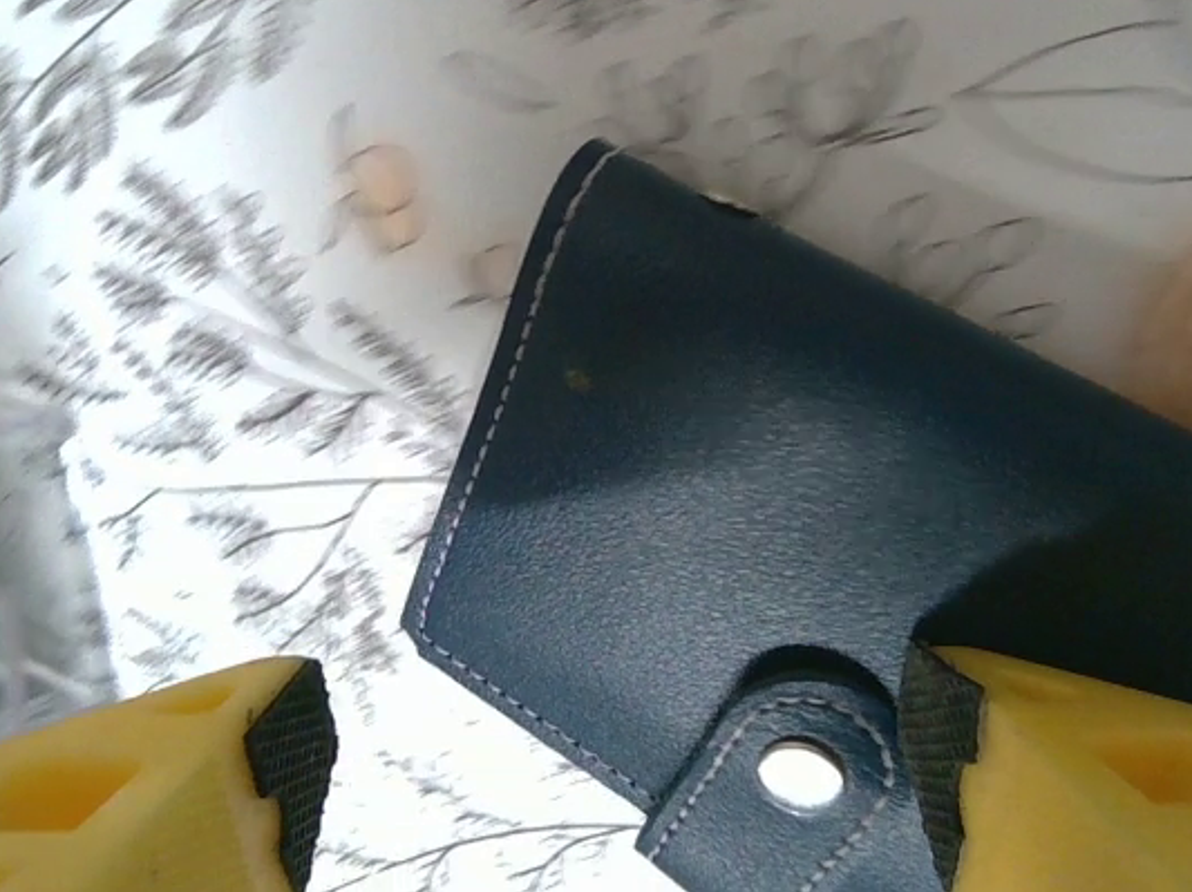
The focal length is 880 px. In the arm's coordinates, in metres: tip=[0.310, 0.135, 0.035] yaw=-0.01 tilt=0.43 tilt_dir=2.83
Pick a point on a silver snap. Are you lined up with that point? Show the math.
Silver snap: pixel (797, 772)
Spot straight below the gripper: (650, 641)
Gap right in the image ≈ 0.018 m
Gap up in the image ≈ -0.012 m
Image right, in the arm's axes = (cos(yaw), sin(yaw)) = (cos(-0.01), sin(-0.01)) = (1.000, -0.010)
Image up, in the arm's axes = (-sin(yaw), cos(yaw)) = (0.010, 1.000)
Move = gap right × image right + gap up × image up = 0.018 × (1.000, -0.010) + (-0.012) × (0.010, 1.000) = (0.018, -0.012) m
New position = tip + move = (0.310, 0.135) + (0.018, -0.012) = (0.328, 0.123) m
Length of the move = √(0.018² + (-0.012)²) = 0.022 m
Lined up (within 0.02 m)? 0.022 ≥ 0.02, so no
